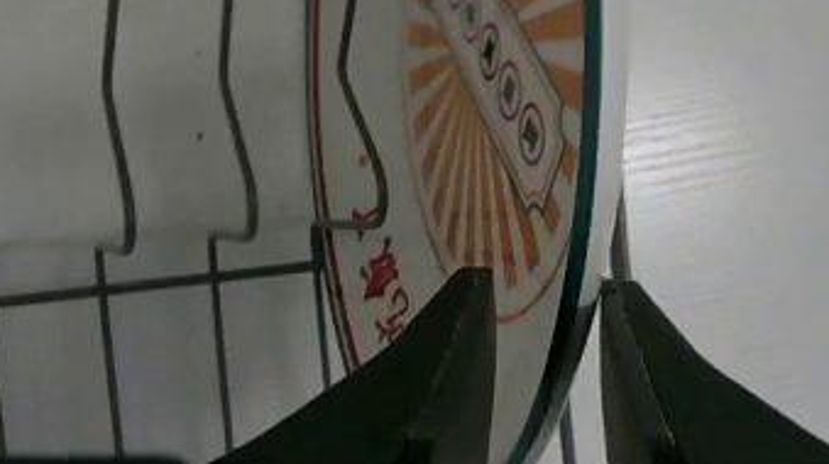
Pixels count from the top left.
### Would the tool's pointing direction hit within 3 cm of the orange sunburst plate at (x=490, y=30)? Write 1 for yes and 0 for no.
1

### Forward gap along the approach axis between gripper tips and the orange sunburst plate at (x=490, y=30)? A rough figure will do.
0.05 m or so.

